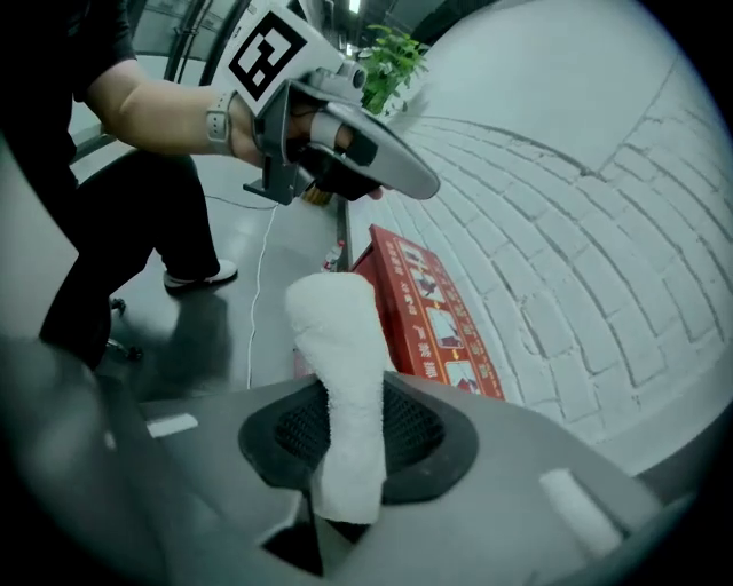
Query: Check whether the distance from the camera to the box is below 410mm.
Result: yes
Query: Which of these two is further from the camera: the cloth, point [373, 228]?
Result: point [373, 228]
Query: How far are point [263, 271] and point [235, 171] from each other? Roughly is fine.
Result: ~1113mm
